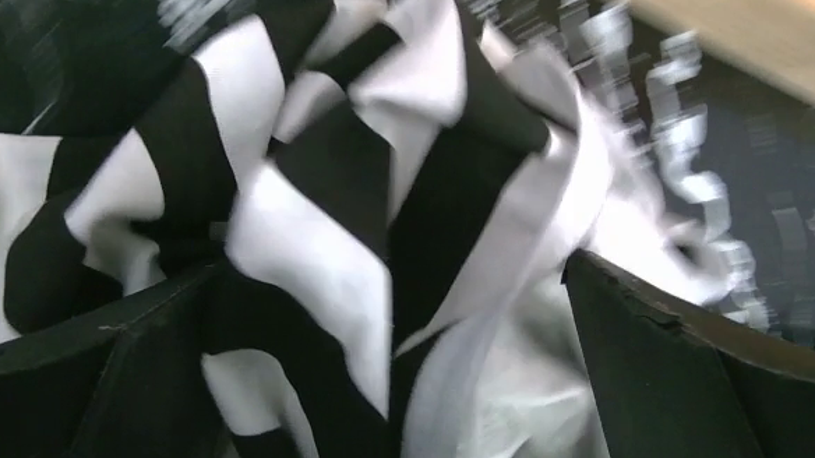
How should I move, left or right, to get my gripper in line with the striped cloth near [328, 218]?
left
From where this photo was taken, how far away is the striped cloth near [328, 218]? Measure in mm.
107
